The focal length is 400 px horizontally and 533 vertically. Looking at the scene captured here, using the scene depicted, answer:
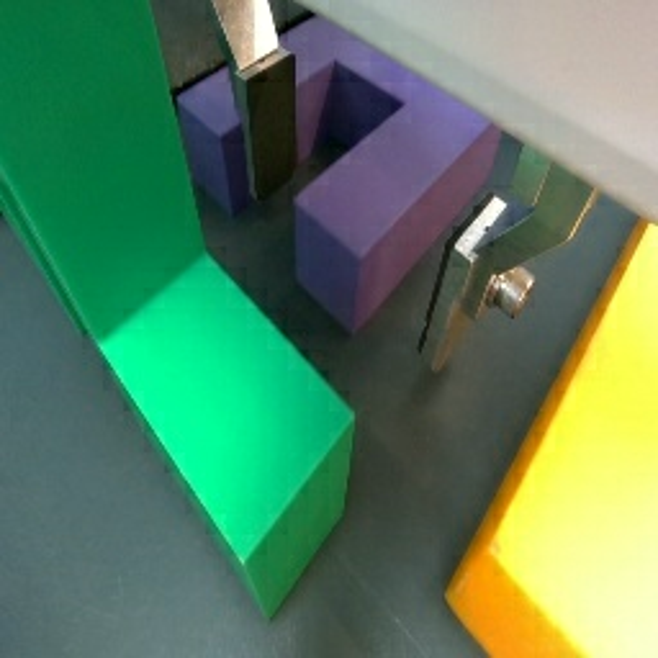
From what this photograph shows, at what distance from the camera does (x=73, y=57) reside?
6.2cm

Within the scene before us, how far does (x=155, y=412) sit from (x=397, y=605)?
0.073 meters

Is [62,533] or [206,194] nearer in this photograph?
[62,533]

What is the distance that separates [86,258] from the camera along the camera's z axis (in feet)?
0.255

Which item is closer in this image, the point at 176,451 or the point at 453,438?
the point at 176,451

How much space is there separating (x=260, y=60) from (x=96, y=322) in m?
0.100

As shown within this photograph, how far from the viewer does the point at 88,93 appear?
2.59 inches

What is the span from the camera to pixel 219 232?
0.560 ft

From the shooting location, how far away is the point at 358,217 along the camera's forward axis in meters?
0.132

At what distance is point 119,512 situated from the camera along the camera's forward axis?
0.382 feet

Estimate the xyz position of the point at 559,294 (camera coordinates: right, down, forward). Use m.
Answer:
(0.094, -0.011, 0.158)

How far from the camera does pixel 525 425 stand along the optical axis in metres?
0.132

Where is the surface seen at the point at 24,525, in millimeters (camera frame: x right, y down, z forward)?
(-85, 42, 114)

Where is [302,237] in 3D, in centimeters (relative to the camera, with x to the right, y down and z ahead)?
(-0.7, -2.5, 14.1)

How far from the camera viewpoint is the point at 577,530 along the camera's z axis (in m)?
0.080

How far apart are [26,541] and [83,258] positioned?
0.075 m

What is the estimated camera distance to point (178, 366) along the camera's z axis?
86 mm

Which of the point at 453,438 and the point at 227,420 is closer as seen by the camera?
the point at 227,420

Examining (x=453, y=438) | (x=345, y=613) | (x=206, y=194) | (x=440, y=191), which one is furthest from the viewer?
(x=206, y=194)

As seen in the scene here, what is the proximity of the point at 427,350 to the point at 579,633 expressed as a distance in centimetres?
9.6

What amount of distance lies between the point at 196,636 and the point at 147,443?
0.046 metres

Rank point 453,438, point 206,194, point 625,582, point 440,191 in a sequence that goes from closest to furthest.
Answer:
point 625,582 → point 453,438 → point 440,191 → point 206,194

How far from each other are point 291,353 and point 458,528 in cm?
6.7
